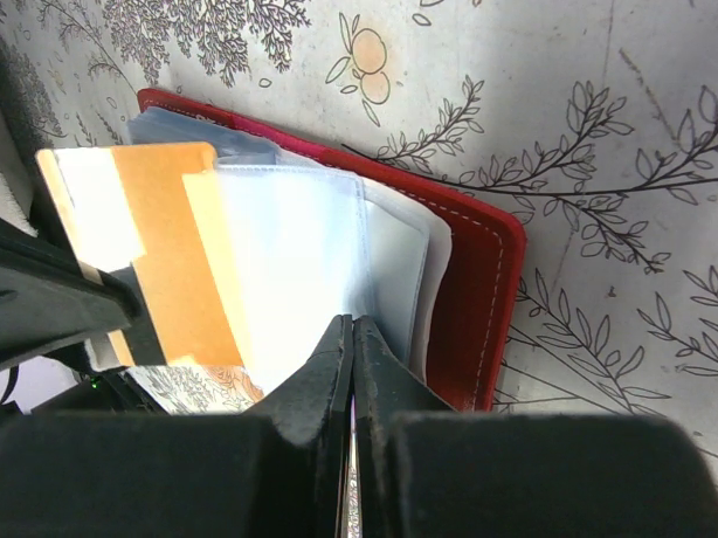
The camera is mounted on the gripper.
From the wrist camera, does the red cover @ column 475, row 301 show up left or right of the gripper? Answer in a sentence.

Relative to the gripper, the red cover is on the right.

